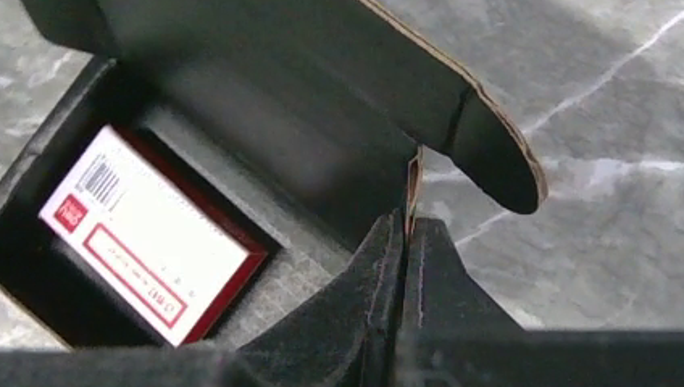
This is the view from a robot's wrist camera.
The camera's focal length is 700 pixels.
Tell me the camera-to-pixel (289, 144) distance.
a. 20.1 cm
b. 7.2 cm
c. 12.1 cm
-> a
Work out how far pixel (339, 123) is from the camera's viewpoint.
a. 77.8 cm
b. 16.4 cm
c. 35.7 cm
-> b
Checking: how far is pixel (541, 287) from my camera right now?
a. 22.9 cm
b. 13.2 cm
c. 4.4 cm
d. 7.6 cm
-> a
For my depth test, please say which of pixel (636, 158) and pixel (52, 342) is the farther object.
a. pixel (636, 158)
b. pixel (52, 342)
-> b
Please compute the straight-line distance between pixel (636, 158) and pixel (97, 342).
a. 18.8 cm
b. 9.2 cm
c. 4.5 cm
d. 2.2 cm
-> a
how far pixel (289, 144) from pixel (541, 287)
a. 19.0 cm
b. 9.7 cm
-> b
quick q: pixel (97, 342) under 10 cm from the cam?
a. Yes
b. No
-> b
